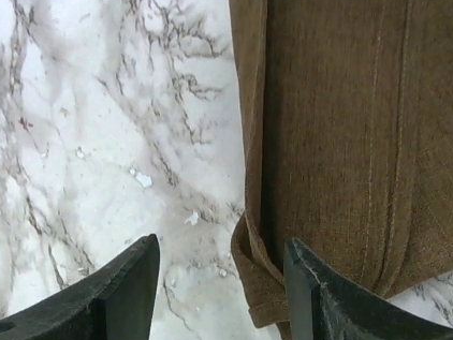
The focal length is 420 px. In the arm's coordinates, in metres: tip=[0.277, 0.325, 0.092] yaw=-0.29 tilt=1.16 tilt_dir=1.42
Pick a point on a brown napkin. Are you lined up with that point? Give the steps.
Brown napkin: pixel (407, 59)
Where the gripper would land, going straight down: (262, 264)
Gap right in the image ≈ 0.077 m
Gap up in the image ≈ 0.096 m
Image right, in the arm's axes = (cos(yaw), sin(yaw)) = (cos(-0.29), sin(-0.29)) = (0.958, -0.286)
Image up, in the arm's axes = (-sin(yaw), cos(yaw)) = (0.286, 0.958)
Move = gap right × image right + gap up × image up = 0.077 × (0.958, -0.286) + 0.096 × (0.286, 0.958) = (0.101, 0.070) m
New position = tip + move = (0.277, 0.325) + (0.101, 0.070) = (0.378, 0.395) m
Distance to move = √(0.101² + 0.070²) = 0.123 m
Lined up (within 0.02 m)? 0.123 ≥ 0.02, so no
